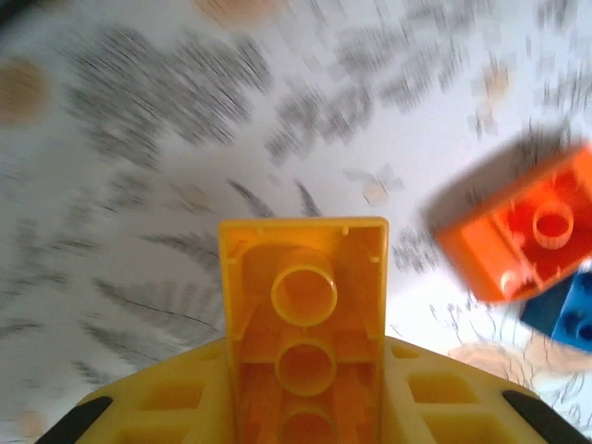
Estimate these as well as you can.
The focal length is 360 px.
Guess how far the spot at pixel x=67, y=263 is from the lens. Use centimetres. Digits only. 15.4
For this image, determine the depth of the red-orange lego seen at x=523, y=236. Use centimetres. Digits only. 12.4
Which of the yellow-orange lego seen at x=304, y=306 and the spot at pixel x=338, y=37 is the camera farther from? spot at pixel x=338, y=37
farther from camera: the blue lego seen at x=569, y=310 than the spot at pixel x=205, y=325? No.
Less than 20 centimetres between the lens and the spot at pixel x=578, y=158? Yes.
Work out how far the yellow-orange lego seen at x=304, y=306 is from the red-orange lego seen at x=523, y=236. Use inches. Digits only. 3.6
